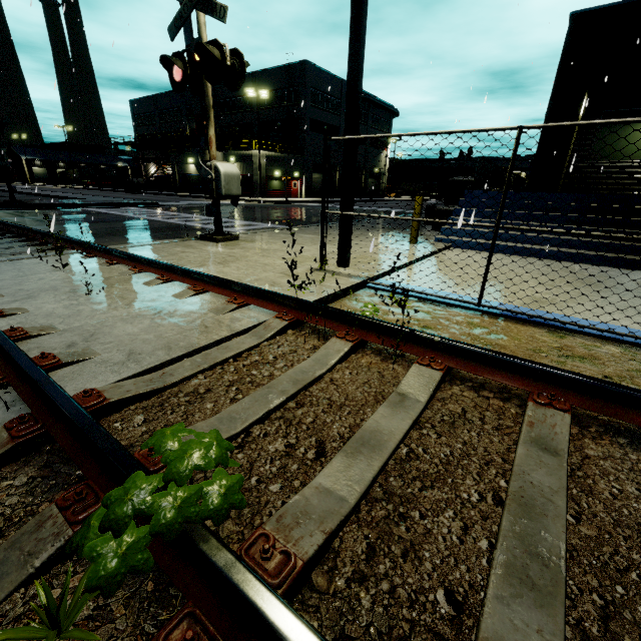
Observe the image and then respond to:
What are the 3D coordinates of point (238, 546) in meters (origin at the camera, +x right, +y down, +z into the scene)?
(-0.33, 0.92, 1.30)

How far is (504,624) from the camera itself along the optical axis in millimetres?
1037

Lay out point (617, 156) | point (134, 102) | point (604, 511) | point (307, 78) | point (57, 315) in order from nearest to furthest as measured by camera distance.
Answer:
point (604, 511), point (57, 315), point (617, 156), point (307, 78), point (134, 102)

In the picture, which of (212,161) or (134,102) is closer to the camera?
(212,161)

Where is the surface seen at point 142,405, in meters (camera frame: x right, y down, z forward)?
(-1.16, 0.55, 2.09)

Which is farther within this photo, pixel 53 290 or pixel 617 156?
pixel 617 156

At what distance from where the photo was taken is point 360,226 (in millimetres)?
12125

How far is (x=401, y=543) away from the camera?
1.34 meters

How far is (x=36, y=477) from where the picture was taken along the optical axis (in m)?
1.55

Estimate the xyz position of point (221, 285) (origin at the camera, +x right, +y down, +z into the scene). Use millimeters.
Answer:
(-1231, -431, 4000)

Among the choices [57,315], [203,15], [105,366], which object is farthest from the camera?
[203,15]

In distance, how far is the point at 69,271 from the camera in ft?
15.9

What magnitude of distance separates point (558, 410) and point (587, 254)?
23.9ft

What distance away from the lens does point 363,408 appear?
7.09ft

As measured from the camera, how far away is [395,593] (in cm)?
117

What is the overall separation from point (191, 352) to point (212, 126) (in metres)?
6.49

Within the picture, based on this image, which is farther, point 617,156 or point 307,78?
point 307,78

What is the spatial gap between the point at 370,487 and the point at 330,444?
36 cm

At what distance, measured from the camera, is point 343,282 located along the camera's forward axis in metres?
4.80

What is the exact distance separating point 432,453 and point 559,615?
0.78 m

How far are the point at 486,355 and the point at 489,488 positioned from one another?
1006 mm

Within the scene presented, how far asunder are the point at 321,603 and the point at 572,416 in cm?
199

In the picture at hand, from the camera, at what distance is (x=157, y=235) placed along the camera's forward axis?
10109mm
